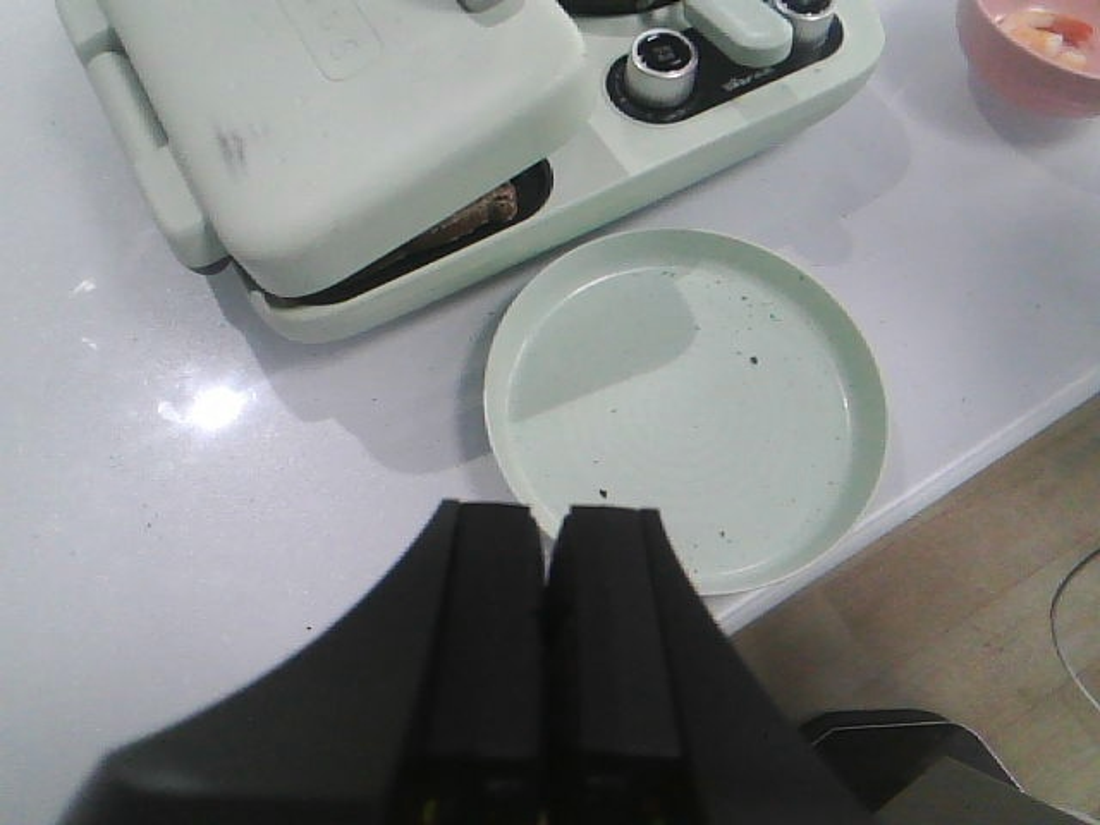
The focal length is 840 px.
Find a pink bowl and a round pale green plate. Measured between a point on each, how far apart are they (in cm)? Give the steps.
Pink bowl: pixel (1033, 81), depth ≈ 44.9 cm
Round pale green plate: pixel (674, 370), depth ≈ 40.9 cm
Difference across the image ≈ 24.8 cm
Depth difference = 44.9 − 40.9 = 4.0 cm
Total distance = √(difference across the image² + depth difference²) = √(24.8² + 4.0²) = 25.1 cm
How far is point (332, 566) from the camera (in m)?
0.367
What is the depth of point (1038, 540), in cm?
122.2
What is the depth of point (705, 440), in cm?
39.3
